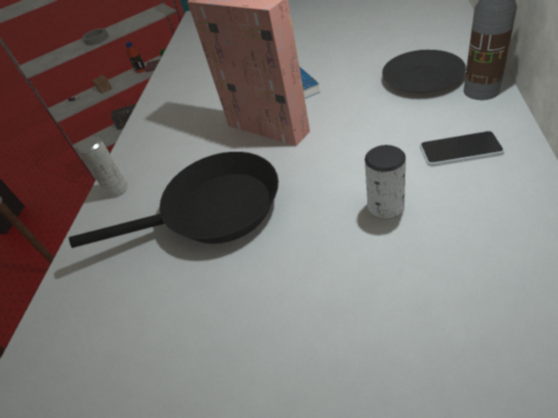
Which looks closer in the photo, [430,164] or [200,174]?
[430,164]

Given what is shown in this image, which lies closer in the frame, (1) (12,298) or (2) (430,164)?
(2) (430,164)

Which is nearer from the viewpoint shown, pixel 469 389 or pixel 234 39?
pixel 469 389

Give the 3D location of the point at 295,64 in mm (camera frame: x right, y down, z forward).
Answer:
(32, -290, 858)

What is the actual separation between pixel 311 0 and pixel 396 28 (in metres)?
0.400

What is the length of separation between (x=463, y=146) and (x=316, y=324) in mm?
470

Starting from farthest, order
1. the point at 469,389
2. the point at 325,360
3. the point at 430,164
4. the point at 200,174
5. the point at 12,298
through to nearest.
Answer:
the point at 12,298 > the point at 200,174 > the point at 430,164 > the point at 325,360 > the point at 469,389

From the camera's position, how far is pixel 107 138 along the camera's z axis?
207.9 centimetres

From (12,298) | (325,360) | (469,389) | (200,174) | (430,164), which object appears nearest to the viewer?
(469,389)

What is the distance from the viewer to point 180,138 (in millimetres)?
1073

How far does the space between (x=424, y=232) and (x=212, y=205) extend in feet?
1.348

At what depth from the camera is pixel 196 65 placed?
1329mm

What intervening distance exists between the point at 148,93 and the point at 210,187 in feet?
1.691

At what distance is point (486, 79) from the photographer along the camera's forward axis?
0.912 meters

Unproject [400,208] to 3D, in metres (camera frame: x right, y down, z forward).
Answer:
(0.214, -0.001, 0.757)

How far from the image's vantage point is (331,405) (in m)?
0.570

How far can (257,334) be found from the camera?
2.168ft

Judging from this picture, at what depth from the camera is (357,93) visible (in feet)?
3.473

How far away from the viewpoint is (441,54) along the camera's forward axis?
1072mm

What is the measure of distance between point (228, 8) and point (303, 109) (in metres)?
0.255

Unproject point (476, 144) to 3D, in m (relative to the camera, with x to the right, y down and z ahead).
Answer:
(0.388, -0.128, 0.846)

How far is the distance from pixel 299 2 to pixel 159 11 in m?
0.749

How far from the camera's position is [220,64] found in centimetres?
92.3
